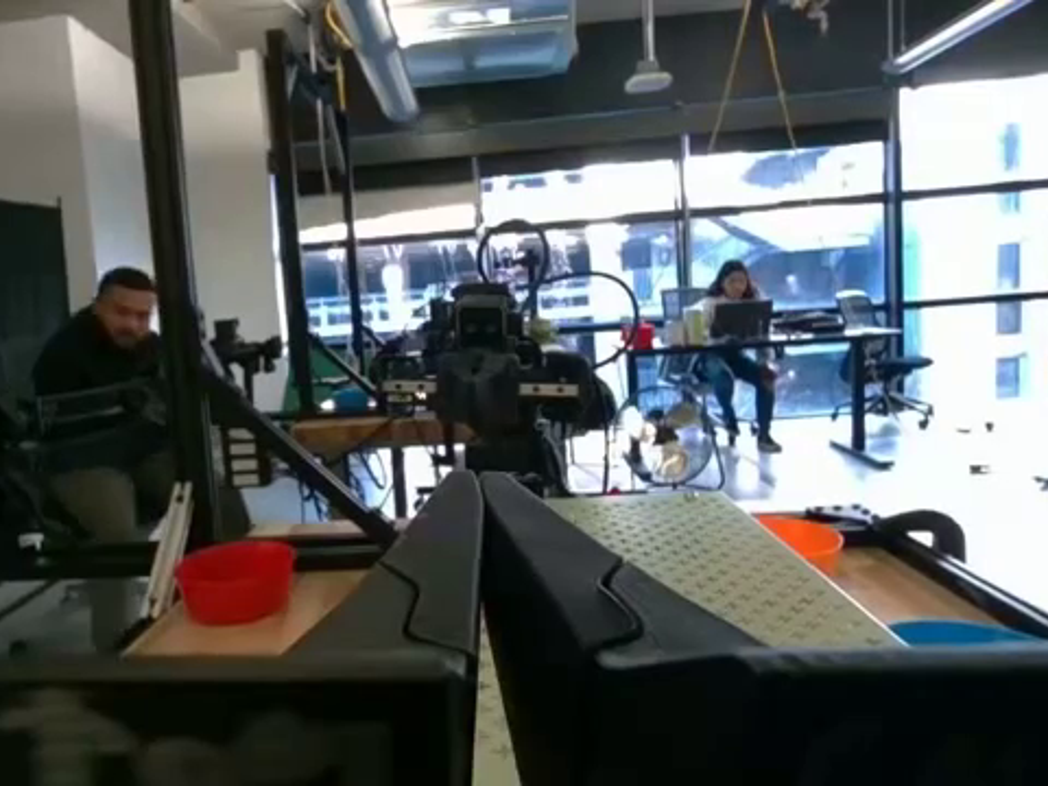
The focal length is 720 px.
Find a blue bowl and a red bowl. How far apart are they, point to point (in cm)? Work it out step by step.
Blue bowl: at (935, 629), depth ≈ 46.6 cm
Red bowl: at (245, 599), depth ≈ 66.2 cm
Offset across the image ≈ 50.6 cm
Depth offset = 66.2 − 46.6 = 19.6 cm
Total distance = √(offset across the image² + depth offset²) = √(50.6² + 19.6²) = 54.3 cm
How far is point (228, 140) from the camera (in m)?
4.36
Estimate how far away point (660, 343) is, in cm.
405.1
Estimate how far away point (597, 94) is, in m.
4.43
